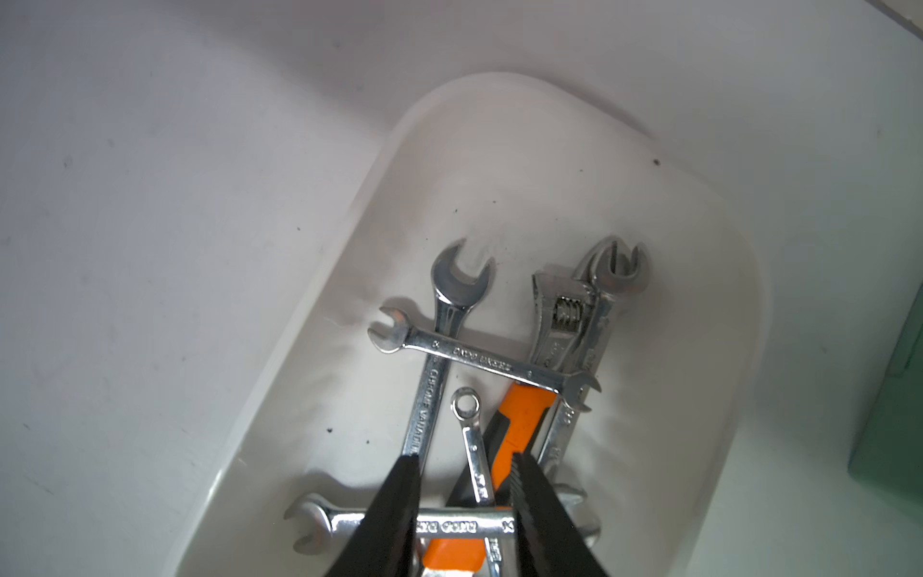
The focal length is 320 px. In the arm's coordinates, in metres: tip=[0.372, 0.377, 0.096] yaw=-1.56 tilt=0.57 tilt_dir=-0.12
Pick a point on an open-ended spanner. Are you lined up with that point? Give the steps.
Open-ended spanner: pixel (456, 293)
Spot straight below the gripper: (448, 406)
Gap right in the picture: about 0.004 m
Gap up in the picture: about 0.056 m
Picture right, in the arm's axes = (cos(yaw), sin(yaw)) = (cos(-1.56), sin(-1.56)) = (0.011, -1.000)
Picture up, in the arm's axes = (-sin(yaw), cos(yaw)) = (1.000, 0.011)
Move = gap right * picture right + gap up * picture up = 0.004 * (0.011, -1.000) + 0.056 * (1.000, 0.011) = (0.056, -0.003) m
Target = tip + move = (0.372, 0.377) + (0.056, -0.003) = (0.428, 0.374) m
Length of the move = sqrt(0.056^2 + (-0.003)^2) = 0.056 m
Lined up (within 0.02 m)? 0.056 >= 0.02, so no
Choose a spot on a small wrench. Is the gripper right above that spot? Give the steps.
Small wrench: pixel (405, 337)
Spot straight below the gripper: (448, 406)
Gap right in the picture: about -0.024 m
Gap up in the picture: about 0.033 m
Picture right, in the arm's axes = (cos(yaw), sin(yaw)) = (cos(-1.56), sin(-1.56)) = (0.011, -1.000)
Picture up, in the arm's axes = (-sin(yaw), cos(yaw)) = (1.000, 0.011)
Move = gap right * picture right + gap up * picture up = -0.024 * (0.011, -1.000) + 0.033 * (1.000, 0.011) = (0.033, 0.024) m
Target = tip + move = (0.372, 0.377) + (0.033, 0.024) = (0.405, 0.401) m
Length of the move = sqrt(0.033^2 + 0.024^2) = 0.041 m
Lined up (within 0.02 m)? 0.041 >= 0.02, so no
